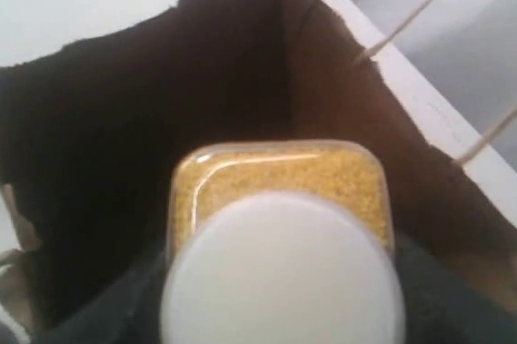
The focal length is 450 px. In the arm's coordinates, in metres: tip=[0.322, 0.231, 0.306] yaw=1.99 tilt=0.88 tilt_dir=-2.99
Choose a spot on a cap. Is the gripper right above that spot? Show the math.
Cap: pixel (282, 290)
Spot straight below the gripper: (277, 274)
Gap right in the image ≈ -0.016 m
Gap up in the image ≈ -0.013 m
Image right, in the arm's axes = (cos(yaw), sin(yaw)) = (cos(1.99), sin(1.99)) = (-0.407, 0.913)
Image up, in the arm's axes = (-sin(yaw), cos(yaw)) = (-0.913, -0.407)
Move = gap right × image right + gap up × image up = -0.016 × (-0.407, 0.913) + (-0.013) × (-0.913, -0.407) = (0.018, -0.009) m
New position = tip + move = (0.322, 0.231) + (0.018, -0.009) = (0.340, 0.222) m
Distance to move = √(0.018² + (-0.009)²) = 0.02012 m
Lined up (within 0.02 m)? 0.02012 ≥ 0.02, so no
